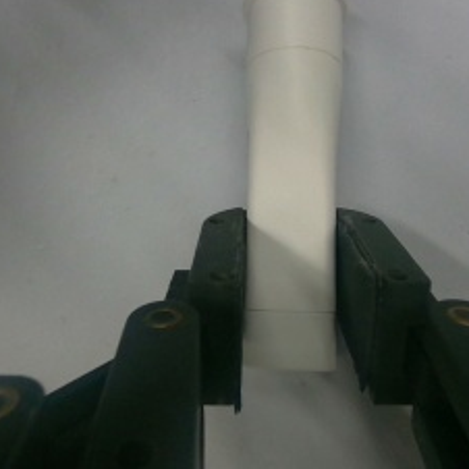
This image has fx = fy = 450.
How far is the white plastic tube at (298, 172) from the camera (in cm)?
8.5
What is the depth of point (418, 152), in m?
0.11
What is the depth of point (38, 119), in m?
0.14
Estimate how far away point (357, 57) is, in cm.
12.1
